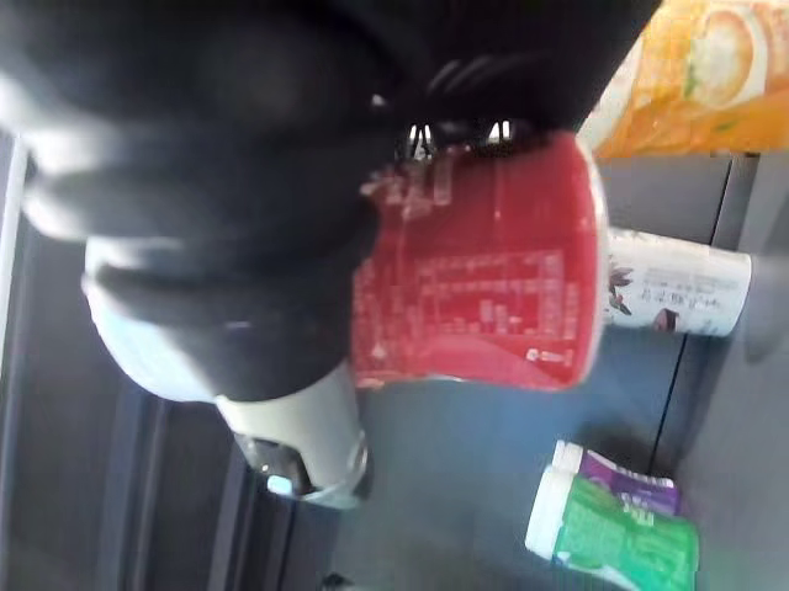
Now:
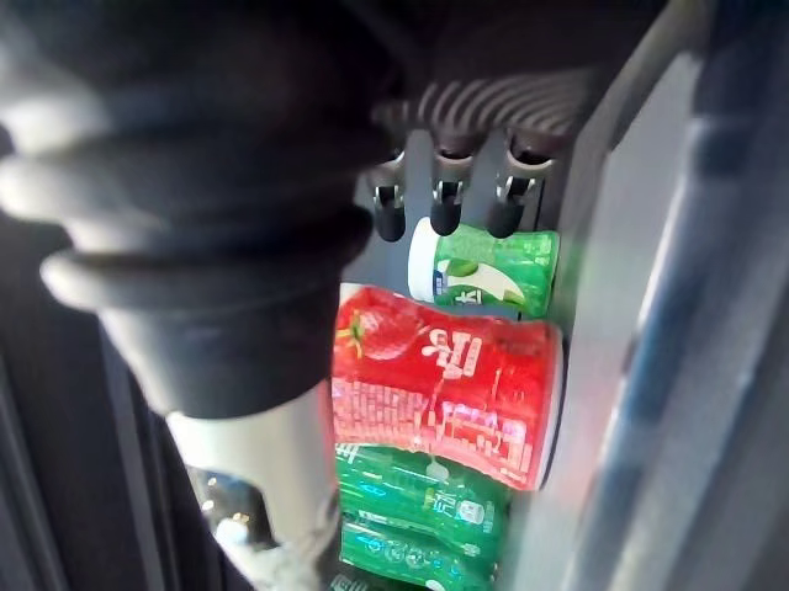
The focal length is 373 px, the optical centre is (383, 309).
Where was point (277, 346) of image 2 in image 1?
on the gripper
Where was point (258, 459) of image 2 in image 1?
moved
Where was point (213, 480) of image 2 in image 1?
moved
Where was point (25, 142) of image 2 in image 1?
on the gripper
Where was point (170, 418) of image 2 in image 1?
on the gripper
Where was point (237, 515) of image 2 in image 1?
moved
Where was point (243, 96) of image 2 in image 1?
on the gripper
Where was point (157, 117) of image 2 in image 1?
on the gripper
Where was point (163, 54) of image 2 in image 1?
on the gripper
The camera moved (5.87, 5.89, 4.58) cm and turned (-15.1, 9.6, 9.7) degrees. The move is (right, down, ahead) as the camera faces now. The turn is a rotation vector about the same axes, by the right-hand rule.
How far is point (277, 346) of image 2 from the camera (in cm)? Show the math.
Same point in image 1: it moves with the camera, so can't triangulate
Depth: about 6.2 cm
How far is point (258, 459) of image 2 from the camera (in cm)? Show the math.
Same point in image 1: it moved, so can't triangulate
Depth: about 6.9 cm
